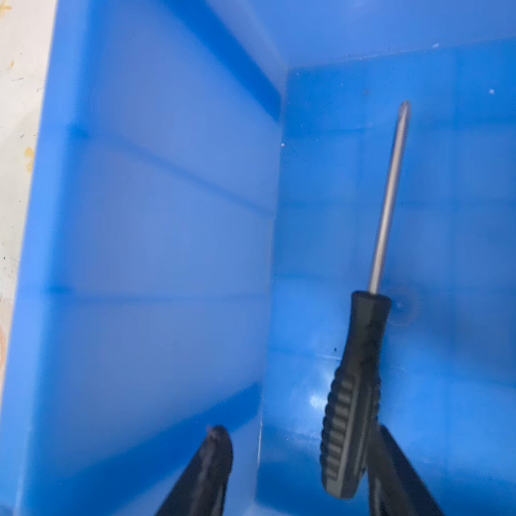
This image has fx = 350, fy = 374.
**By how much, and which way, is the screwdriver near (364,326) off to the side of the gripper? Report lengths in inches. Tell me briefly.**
I'd say 1.1 in to the right.

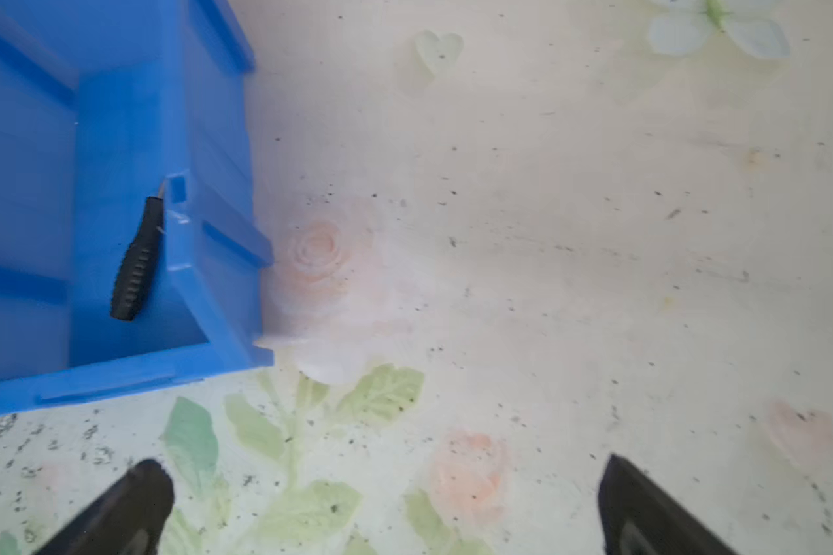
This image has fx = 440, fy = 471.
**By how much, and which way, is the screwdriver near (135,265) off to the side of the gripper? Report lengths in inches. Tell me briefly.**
I'd say 5.8 in to the left.

